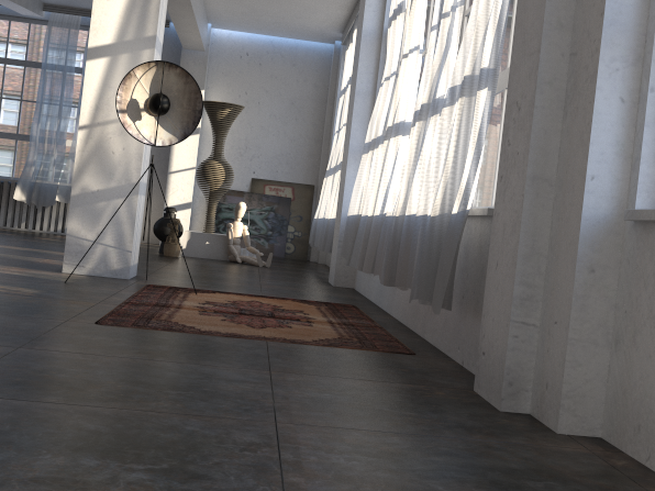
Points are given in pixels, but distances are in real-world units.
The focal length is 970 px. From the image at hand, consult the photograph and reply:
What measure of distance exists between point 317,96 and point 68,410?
15.0 m

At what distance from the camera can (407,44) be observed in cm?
843

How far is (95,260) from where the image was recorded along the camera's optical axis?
8.81m

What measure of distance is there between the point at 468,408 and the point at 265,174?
46.0 ft

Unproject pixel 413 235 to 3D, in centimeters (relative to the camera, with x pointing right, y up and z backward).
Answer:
(53, 6, -593)

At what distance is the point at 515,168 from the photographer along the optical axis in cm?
415

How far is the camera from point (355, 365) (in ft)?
16.1

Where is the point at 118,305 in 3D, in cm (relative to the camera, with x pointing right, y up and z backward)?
(-137, -40, -648)

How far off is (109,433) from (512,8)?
3.65 m

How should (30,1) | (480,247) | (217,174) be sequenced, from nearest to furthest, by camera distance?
1. (480,247)
2. (217,174)
3. (30,1)

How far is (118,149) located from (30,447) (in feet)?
20.9

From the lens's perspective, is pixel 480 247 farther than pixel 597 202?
Yes

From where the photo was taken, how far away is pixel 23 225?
675 inches

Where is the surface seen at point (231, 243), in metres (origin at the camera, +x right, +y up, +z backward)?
(-1.38, 0.03, -14.12)

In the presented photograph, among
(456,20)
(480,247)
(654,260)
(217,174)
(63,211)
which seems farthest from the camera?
(63,211)

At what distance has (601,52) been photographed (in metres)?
3.61

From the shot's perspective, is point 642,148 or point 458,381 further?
point 458,381

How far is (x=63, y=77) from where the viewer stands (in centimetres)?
1727

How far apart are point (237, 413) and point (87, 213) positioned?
5.76 m

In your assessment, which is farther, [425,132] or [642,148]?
[425,132]

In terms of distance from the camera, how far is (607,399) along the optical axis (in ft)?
11.9

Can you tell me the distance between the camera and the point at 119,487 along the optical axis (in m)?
2.38

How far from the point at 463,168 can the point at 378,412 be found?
6.61 ft
